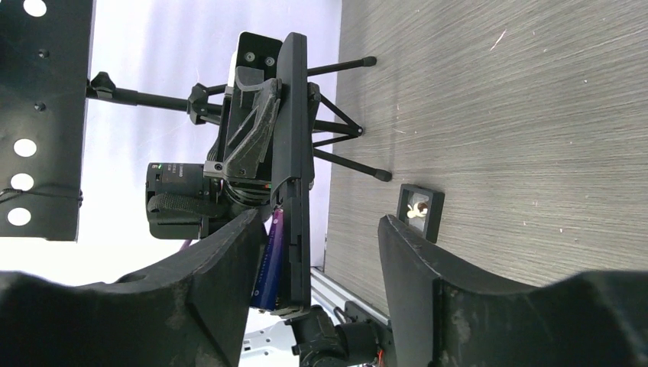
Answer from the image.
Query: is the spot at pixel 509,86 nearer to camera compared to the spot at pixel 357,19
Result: Yes
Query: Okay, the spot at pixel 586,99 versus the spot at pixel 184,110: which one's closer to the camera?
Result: spot at pixel 586,99
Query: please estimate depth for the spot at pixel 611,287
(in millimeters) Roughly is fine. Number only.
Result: 34
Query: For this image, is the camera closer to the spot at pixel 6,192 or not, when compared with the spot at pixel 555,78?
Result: No
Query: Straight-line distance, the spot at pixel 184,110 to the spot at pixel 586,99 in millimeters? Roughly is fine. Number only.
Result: 498
